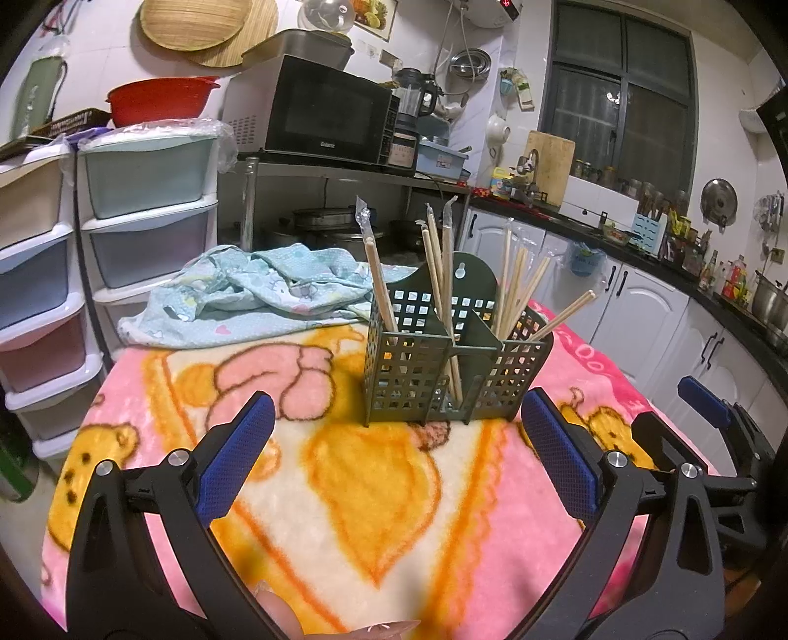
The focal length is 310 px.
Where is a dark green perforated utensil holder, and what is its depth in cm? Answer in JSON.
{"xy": [406, 383], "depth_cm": 26.9}
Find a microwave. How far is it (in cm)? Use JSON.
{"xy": [291, 107], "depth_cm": 56.9}
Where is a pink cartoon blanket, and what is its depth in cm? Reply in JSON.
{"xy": [444, 525], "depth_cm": 19.5}
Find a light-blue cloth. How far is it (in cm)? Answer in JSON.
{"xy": [231, 294], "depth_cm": 38.0}
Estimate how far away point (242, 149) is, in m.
0.629
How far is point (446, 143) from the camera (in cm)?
126.6
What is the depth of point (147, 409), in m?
0.220
